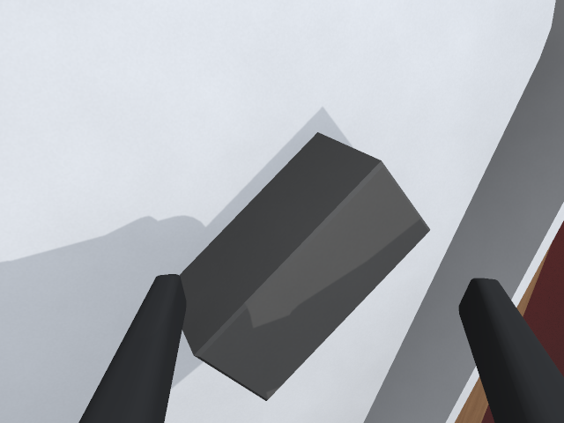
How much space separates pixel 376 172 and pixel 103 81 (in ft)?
0.239

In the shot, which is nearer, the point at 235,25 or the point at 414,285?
the point at 235,25

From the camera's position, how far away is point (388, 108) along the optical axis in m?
0.158

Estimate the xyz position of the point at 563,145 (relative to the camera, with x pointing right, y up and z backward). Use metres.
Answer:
(0.097, 0.023, -0.166)

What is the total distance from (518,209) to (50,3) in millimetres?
163

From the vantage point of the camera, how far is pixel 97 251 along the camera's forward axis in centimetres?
13.2

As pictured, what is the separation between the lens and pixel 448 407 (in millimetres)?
183

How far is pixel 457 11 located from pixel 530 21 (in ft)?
0.113

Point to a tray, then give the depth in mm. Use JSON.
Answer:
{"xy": [175, 142], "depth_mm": 130}

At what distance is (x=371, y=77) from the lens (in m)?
0.151

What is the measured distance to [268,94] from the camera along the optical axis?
0.450 feet

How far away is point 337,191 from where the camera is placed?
0.407 ft

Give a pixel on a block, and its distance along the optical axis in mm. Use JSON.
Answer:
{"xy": [296, 263], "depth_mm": 120}

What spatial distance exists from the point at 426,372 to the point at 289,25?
0.475 feet

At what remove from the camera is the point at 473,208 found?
191mm

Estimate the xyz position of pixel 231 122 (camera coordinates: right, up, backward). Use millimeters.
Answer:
(-15, 26, -135)

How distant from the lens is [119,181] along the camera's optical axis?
0.417ft
